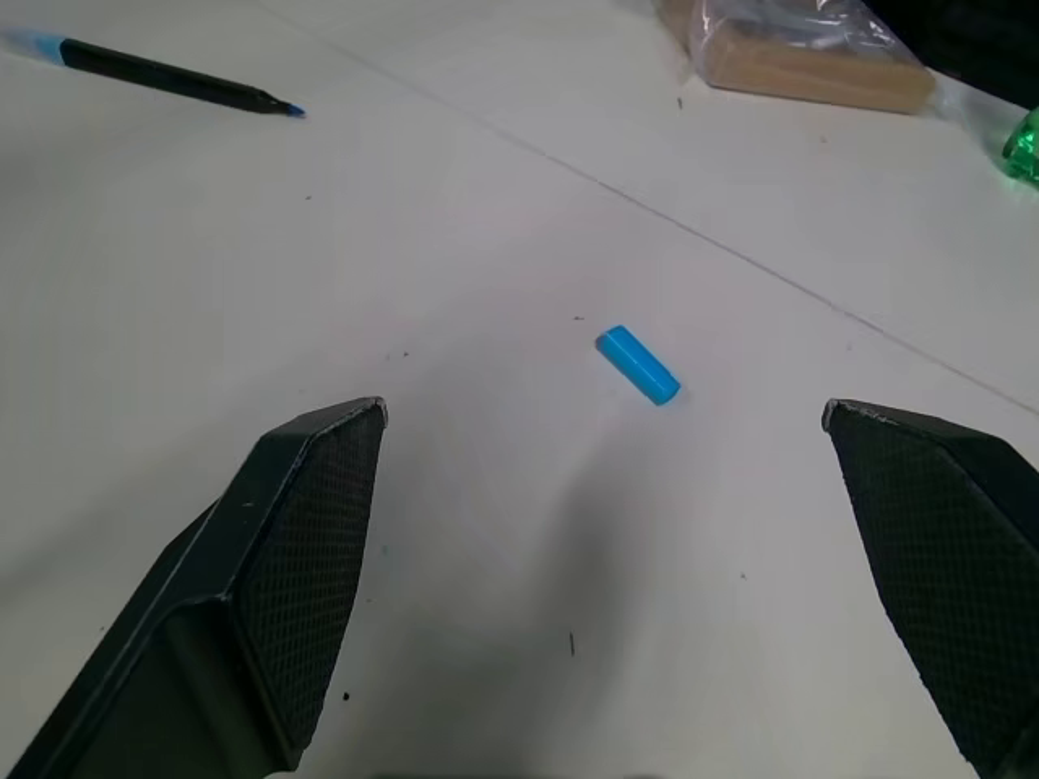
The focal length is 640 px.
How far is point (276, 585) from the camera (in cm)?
6.4
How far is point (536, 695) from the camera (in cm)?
15.3
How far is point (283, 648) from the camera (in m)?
0.065
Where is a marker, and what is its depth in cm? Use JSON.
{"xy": [70, 52], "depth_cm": 28.9}
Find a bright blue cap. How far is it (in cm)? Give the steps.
Position in the image: (619, 344)
Endpoints: (605, 333), (671, 398)
Size in the image = sqrt((671 - 605)^2 + (398 - 333)^2) = 93 px
Actual size: about 3.4 cm
Depth = focal length * actual size / size in the image = 640 * 3.4 / 93 = 23.4 cm
